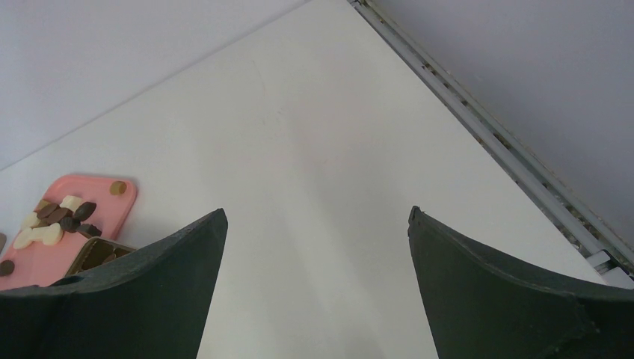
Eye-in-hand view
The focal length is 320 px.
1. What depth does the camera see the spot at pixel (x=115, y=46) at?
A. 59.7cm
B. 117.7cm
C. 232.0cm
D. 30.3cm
A.
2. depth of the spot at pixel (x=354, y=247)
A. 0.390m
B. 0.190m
A.
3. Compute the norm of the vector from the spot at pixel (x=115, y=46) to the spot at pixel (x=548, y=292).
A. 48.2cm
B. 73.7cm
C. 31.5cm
B.
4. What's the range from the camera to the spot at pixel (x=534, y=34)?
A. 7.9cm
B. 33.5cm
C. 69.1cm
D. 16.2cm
B.
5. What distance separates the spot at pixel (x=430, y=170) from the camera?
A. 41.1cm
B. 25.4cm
A.
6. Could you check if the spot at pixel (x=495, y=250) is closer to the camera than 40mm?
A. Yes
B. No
B.
